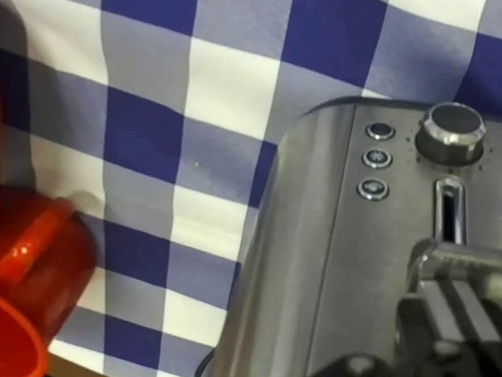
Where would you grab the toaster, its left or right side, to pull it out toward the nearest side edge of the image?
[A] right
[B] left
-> A
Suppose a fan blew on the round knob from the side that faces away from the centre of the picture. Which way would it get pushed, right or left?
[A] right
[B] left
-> B
